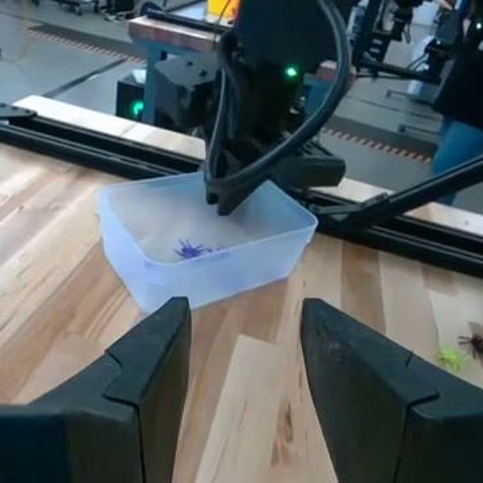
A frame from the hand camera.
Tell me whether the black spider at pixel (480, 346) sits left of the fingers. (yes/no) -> No
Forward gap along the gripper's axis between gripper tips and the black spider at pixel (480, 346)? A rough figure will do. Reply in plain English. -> Moving straight along its axis, the tool tip reaches the level of the black spider at pixel (480, 346) after 0.26 m.
